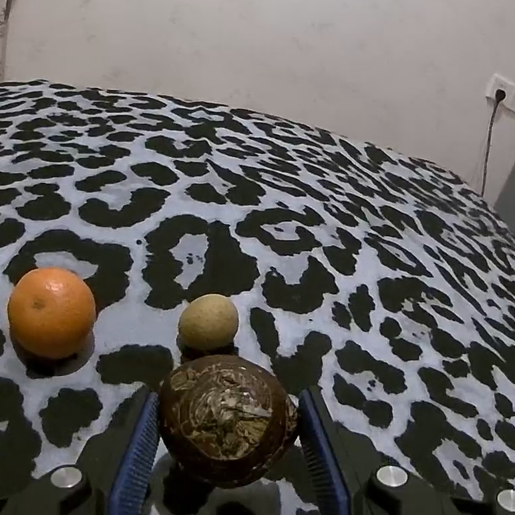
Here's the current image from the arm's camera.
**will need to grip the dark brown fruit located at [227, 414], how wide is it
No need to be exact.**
4 cm.

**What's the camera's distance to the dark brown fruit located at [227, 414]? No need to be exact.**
11 cm.

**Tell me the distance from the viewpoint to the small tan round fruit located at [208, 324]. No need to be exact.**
18 cm.

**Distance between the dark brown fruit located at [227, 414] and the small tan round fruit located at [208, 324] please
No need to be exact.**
8 cm.

